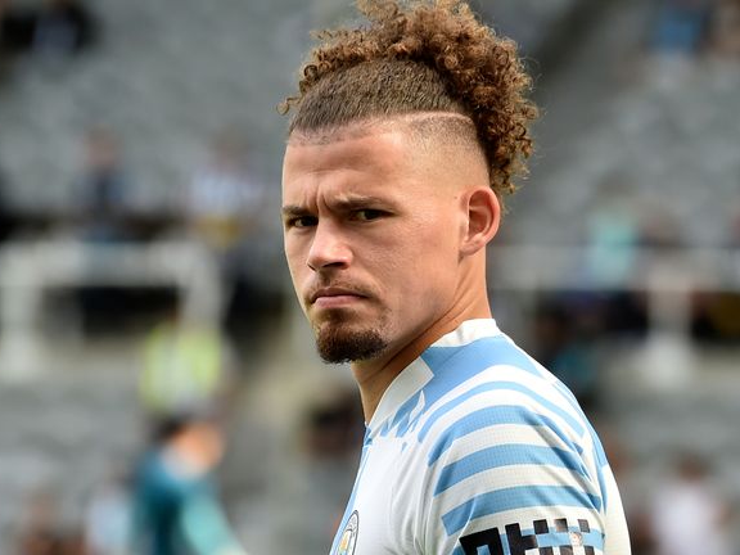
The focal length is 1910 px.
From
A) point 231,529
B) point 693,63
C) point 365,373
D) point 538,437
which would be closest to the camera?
point 538,437

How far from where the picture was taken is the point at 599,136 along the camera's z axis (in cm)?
1472

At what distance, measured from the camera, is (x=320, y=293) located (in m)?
2.61

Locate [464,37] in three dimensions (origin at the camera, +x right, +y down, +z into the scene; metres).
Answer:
(0.14, -0.35, 2.77)

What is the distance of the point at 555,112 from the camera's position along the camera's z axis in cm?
1636

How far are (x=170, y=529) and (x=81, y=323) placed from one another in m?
4.21

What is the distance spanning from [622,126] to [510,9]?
2.14 meters

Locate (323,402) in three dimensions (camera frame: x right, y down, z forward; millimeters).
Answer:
(-288, 768, 11707)

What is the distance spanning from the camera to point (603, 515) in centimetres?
243

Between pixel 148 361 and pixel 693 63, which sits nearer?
pixel 148 361

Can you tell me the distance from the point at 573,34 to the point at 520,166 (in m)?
14.4

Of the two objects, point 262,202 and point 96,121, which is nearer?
point 262,202

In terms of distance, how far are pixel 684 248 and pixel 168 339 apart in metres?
3.37

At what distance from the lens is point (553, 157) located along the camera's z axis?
50.6 ft

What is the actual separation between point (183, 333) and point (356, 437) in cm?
139

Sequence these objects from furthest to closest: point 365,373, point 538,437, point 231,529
1. point 231,529
2. point 365,373
3. point 538,437

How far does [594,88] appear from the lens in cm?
1628

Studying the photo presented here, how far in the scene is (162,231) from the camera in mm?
14550

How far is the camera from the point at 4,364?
44.5 ft

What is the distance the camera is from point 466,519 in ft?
7.47

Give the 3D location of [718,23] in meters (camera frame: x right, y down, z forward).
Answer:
(2.75, -2.00, 15.02)

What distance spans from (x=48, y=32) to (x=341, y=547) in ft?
48.2

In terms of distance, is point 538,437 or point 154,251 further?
point 154,251
